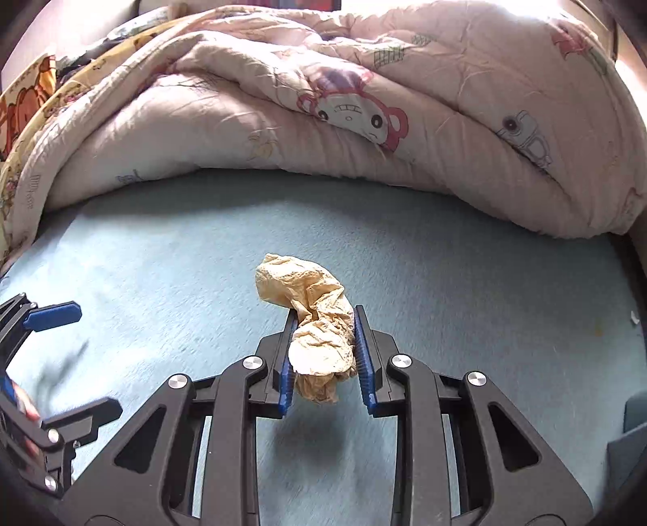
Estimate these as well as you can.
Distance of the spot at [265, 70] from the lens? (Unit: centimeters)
19.4 centimetres
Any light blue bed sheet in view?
yep
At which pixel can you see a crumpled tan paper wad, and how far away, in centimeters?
[311, 316], 10.7 centimetres
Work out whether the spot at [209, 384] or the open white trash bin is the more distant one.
open white trash bin not visible
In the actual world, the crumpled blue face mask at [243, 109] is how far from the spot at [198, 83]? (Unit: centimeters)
not found
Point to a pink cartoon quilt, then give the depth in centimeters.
[324, 121], 21.3 centimetres
